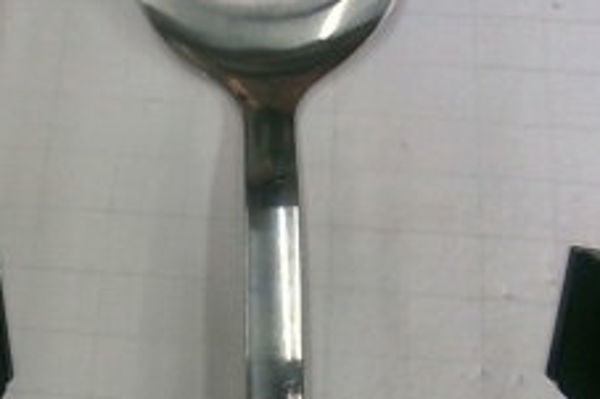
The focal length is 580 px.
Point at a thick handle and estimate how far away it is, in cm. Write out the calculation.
Pixel: (276, 387)
Edges: (246, 337), (302, 336)
Apparent size = sqrt((302 - 246)^2 + (337 - 336)^2) = 56 px
True size ≈ 1.7 cm
Depth = focal length * true size / apparent size = 580 * 1.7 / 56 = 17.6 cm
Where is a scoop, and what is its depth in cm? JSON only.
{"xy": [265, 3], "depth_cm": 20.4}
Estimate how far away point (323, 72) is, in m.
0.20
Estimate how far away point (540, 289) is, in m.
0.18
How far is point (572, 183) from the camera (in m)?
0.19
